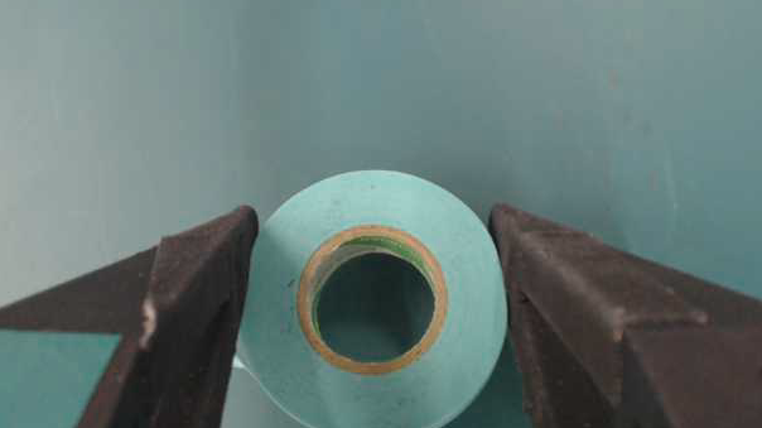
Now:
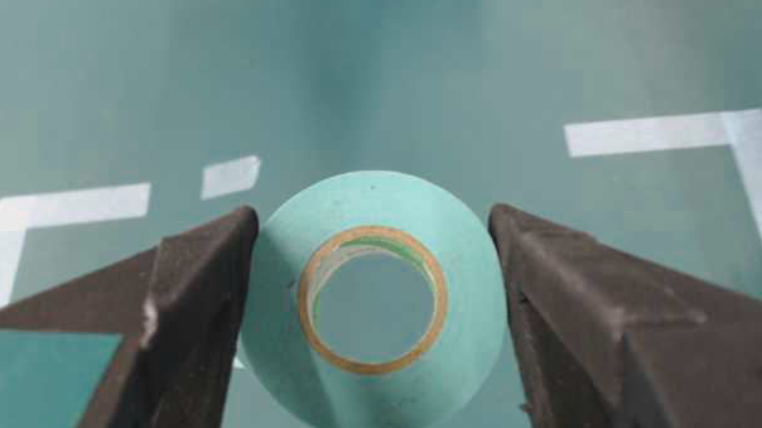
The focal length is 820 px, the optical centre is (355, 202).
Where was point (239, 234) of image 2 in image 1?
on the gripper
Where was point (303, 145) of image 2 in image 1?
out of view
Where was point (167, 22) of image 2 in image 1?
out of view
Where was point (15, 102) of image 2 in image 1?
out of view
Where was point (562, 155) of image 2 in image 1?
out of view
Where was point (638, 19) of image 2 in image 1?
out of view
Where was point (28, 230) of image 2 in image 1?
out of view
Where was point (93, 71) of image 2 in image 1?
out of view
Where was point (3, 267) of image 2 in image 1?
out of view
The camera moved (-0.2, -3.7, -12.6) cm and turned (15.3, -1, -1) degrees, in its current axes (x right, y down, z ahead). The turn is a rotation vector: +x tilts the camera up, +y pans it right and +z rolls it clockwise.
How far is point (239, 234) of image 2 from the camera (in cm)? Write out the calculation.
Same point in image 1: it moves with the camera, so can't triangulate
Estimated depth ≈ 13.8 cm
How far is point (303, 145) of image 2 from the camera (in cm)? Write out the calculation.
Same point in image 1: out of view, so can't triangulate
Estimated depth ≈ 38.4 cm
